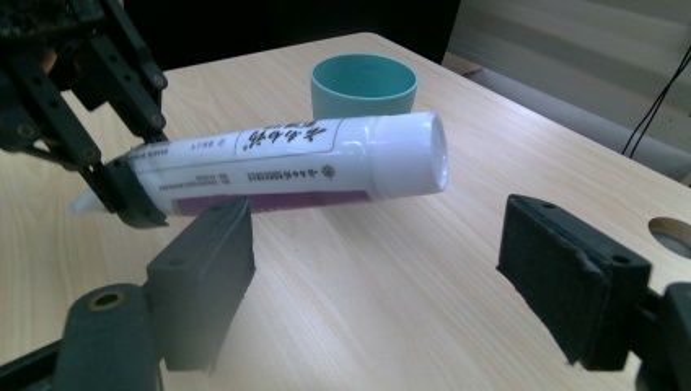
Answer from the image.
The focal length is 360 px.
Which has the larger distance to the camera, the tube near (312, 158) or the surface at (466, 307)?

the surface at (466, 307)

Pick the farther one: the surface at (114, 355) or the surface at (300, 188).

the surface at (300, 188)

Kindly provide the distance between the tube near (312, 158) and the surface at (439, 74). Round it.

45 cm

